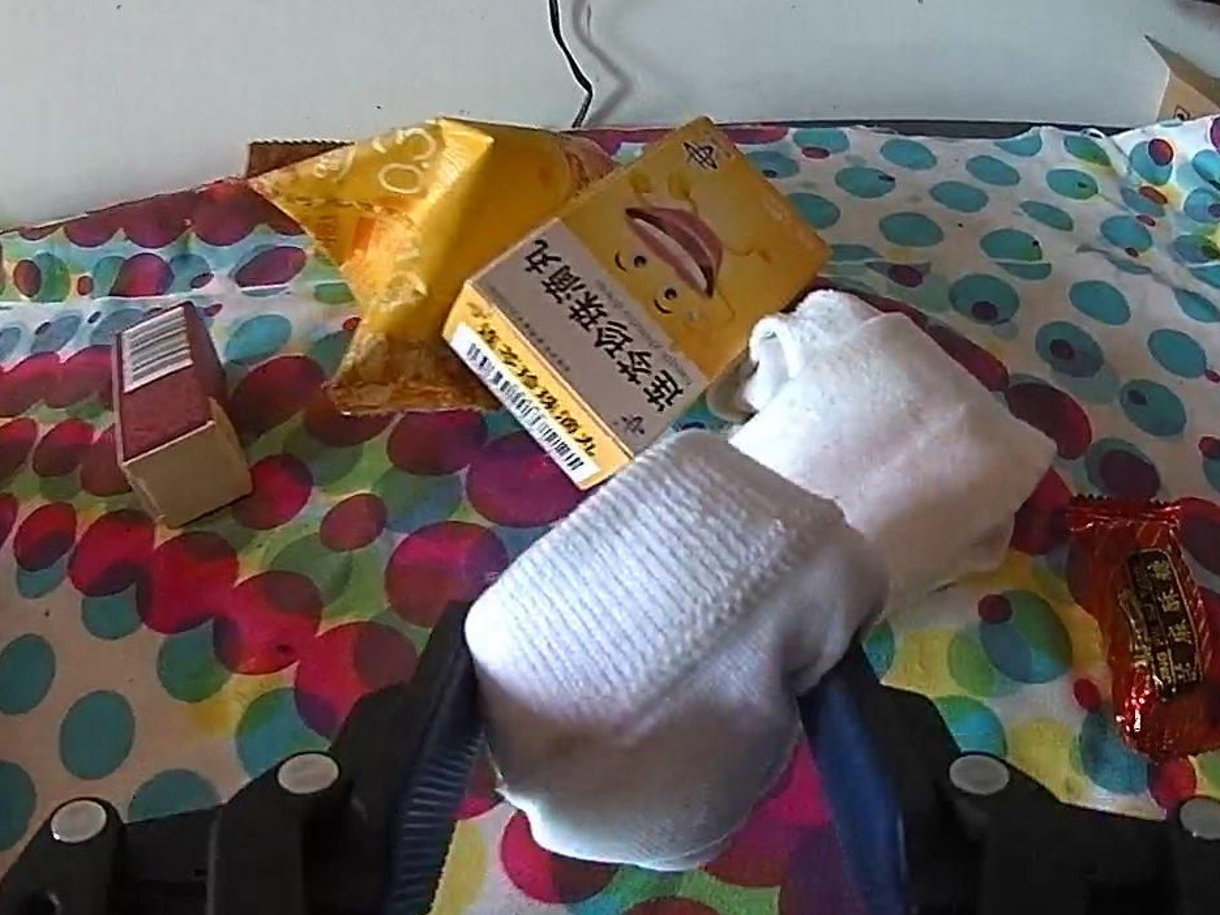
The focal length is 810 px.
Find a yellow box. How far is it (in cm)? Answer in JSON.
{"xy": [607, 320], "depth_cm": 17.1}
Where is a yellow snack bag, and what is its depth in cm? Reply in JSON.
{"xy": [382, 225], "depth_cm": 22.7}
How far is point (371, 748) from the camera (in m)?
0.077
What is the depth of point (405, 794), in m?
0.071
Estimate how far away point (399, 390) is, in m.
0.181
